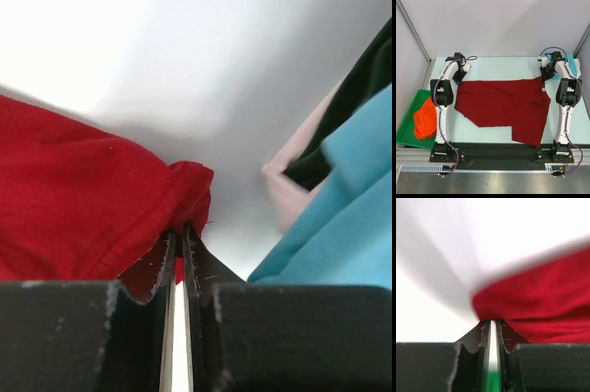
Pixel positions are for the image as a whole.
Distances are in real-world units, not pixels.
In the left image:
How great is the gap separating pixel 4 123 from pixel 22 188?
0.03 metres

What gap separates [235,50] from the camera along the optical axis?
11.6 cm

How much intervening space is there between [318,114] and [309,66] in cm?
1.8

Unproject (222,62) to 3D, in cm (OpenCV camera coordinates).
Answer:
(1.0, -4.9, 11.8)

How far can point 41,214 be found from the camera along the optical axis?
0.13 m

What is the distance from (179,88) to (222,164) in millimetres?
35

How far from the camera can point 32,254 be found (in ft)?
0.45

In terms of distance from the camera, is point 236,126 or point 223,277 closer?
point 223,277

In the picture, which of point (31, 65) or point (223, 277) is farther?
point (31, 65)

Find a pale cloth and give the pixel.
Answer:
[294, 153]

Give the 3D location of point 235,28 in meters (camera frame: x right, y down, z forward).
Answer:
(0.014, -0.059, 0.113)

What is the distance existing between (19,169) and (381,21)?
14.0 centimetres

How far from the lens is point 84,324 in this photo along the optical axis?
30 mm

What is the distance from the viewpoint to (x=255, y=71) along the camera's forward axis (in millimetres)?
119

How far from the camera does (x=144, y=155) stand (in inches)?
5.00

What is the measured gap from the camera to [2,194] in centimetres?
12.4

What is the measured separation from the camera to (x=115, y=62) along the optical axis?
120 millimetres
